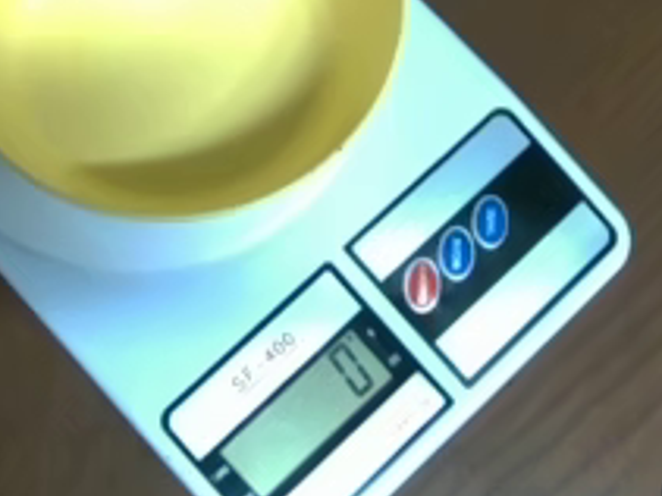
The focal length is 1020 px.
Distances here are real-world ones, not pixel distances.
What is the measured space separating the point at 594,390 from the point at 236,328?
0.12 m

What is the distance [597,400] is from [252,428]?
0.360 ft

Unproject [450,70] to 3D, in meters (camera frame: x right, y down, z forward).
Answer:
(0.036, -0.055, 0.318)

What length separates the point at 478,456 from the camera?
1.047 ft

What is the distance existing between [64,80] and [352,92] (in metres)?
0.08

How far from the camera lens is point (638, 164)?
0.34 metres

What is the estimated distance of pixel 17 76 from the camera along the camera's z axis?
275 mm

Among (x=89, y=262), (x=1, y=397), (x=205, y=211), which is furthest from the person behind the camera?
(x=1, y=397)

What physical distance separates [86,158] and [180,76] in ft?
0.11

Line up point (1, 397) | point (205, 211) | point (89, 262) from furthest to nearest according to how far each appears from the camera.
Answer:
1. point (1, 397)
2. point (89, 262)
3. point (205, 211)

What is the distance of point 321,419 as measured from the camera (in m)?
0.30

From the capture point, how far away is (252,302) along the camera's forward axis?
297 millimetres

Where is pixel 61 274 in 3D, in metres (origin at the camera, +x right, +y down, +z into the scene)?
(-0.078, 0.008, 0.290)

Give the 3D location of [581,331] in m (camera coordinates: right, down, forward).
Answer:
(0.078, 0.026, 0.330)

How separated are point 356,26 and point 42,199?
9.8 cm

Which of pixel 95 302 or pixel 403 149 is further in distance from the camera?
pixel 403 149

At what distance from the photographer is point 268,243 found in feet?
0.98

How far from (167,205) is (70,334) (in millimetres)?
57

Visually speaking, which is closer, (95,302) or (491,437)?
(95,302)

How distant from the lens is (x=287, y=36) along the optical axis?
0.945 ft

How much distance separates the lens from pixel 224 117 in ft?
0.92

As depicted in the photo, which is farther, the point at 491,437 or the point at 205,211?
the point at 491,437

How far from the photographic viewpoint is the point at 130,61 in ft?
0.92
